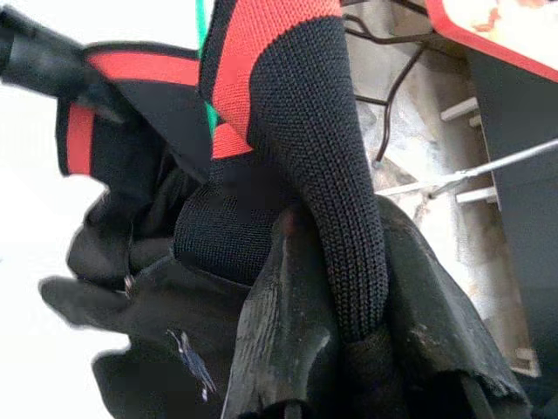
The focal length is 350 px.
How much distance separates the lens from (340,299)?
0.200 feet

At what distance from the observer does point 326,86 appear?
0.06 meters

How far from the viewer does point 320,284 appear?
6.0 cm

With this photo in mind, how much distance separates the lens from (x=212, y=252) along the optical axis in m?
0.12

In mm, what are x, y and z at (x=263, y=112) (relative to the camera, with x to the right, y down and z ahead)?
(-3, -19, 69)

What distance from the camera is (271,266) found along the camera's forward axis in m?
0.06

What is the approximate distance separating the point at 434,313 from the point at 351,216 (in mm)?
20

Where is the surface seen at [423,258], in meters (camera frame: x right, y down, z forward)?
(0.026, 0.009, 0.063)

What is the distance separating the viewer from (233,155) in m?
0.10

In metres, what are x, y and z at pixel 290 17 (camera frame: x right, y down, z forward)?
(0.002, -0.036, 0.066)

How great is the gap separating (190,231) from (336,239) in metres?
0.07

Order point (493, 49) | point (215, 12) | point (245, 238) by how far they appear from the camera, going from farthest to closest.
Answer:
point (493, 49) → point (245, 238) → point (215, 12)

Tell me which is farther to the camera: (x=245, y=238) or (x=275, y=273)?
(x=245, y=238)

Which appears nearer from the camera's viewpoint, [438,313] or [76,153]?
[438,313]

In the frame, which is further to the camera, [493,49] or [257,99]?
[493,49]

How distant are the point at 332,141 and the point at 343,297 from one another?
0.090 ft

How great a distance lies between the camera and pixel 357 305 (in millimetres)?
60

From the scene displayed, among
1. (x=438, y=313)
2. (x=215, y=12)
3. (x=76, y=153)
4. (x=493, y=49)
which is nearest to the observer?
(x=438, y=313)

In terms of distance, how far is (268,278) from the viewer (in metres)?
0.06

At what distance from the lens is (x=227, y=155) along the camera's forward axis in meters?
0.10
